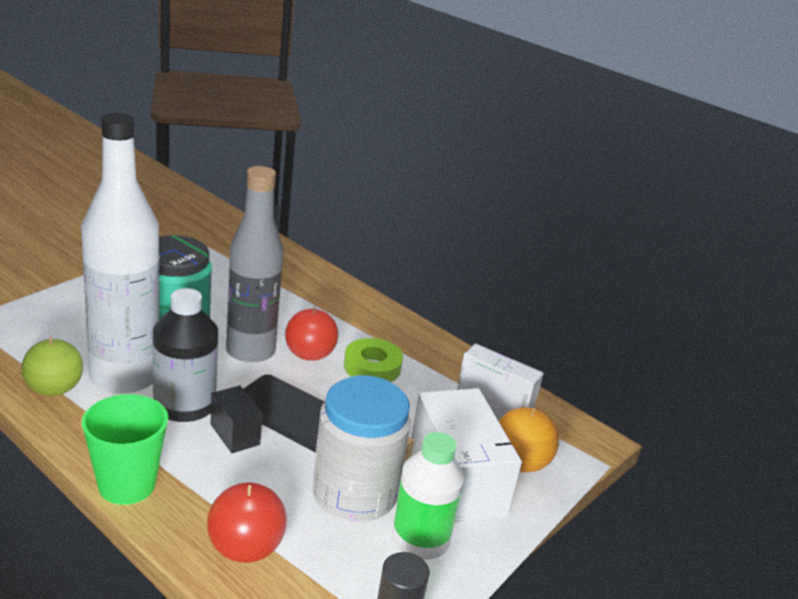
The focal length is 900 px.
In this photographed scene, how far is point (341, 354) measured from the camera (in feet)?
3.639

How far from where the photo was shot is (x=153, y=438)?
814mm

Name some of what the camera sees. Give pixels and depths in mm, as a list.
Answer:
- jar (361, 448): 817 mm

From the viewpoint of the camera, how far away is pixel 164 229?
4.355 ft

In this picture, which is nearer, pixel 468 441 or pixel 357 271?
pixel 468 441

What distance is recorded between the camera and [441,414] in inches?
35.90

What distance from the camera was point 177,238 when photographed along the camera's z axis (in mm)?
1042

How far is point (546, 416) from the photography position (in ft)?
3.131

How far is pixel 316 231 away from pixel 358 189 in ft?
1.369

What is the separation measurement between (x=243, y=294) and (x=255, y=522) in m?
0.321

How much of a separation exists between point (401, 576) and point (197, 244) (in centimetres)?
47.9

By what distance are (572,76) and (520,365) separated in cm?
454.2

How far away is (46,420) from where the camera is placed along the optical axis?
93.6cm

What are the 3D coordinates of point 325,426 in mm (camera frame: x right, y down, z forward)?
(-67, 117, 830)

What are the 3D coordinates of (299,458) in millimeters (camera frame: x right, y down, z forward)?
(-103, 165, 937)

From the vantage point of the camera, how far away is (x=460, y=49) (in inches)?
213.56

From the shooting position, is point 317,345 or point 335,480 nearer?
point 335,480

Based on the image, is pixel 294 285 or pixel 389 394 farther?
pixel 294 285
